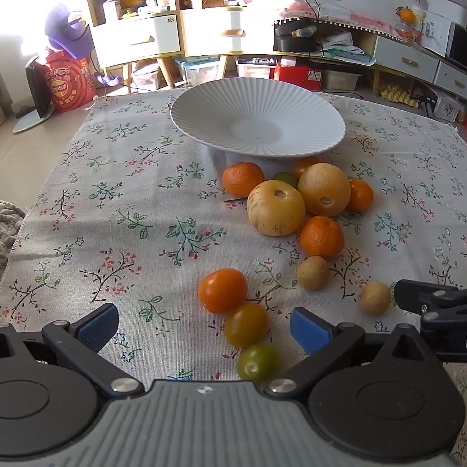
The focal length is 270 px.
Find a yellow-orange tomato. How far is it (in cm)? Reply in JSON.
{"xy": [223, 289], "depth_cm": 17.6}
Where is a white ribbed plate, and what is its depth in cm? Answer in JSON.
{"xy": [261, 117], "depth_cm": 32.6}
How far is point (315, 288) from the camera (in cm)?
18.8
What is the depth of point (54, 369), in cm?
6.0
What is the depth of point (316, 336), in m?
0.104
